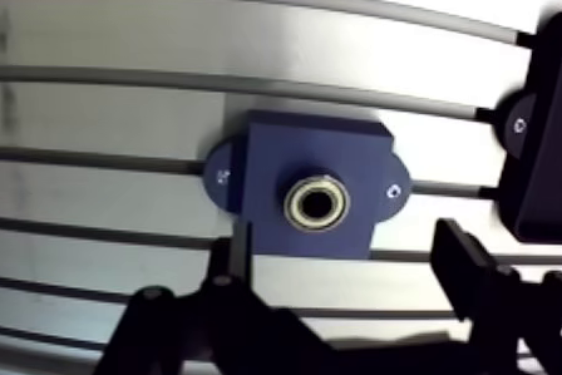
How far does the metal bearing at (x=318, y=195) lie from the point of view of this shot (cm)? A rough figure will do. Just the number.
25
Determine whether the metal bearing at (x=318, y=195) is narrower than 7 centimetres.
Yep.
